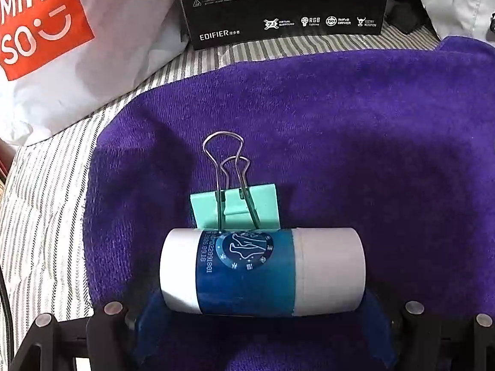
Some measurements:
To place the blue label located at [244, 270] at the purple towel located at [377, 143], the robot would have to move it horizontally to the right in the image.
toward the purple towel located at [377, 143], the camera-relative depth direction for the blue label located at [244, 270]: farther
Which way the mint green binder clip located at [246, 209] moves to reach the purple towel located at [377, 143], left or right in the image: right.
